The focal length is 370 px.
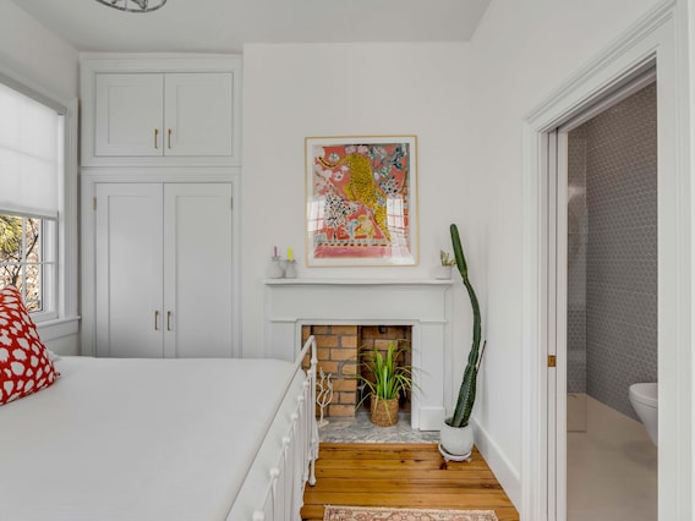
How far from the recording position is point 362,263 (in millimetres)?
2603

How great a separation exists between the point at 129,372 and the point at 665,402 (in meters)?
2.01

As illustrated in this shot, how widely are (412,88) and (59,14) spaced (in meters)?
2.31

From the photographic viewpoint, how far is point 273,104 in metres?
2.60

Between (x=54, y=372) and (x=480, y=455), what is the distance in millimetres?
2345

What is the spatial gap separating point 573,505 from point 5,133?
3.60 metres

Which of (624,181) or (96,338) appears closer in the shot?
(624,181)

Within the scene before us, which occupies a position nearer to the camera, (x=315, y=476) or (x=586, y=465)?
(x=586, y=465)

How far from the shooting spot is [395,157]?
2.59 metres

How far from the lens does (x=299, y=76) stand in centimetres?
259

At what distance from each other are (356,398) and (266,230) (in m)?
1.41

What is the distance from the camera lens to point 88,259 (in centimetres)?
267

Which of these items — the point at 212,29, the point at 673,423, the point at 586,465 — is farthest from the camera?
the point at 212,29

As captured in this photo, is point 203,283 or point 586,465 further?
point 203,283

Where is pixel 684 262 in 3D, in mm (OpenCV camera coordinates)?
(840, 4, 923)

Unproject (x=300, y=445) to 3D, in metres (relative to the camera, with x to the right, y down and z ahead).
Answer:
(-0.21, 0.81, 1.60)

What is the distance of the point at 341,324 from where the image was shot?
2.60 m

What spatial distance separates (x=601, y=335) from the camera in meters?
1.42

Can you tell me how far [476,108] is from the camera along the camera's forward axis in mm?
2477

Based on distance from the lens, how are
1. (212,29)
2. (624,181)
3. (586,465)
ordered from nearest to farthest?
1. (624,181)
2. (586,465)
3. (212,29)

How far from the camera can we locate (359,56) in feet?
8.49

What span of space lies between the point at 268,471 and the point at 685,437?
3.57 feet

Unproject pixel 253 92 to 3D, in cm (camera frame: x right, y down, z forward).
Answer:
(-67, -120, 260)
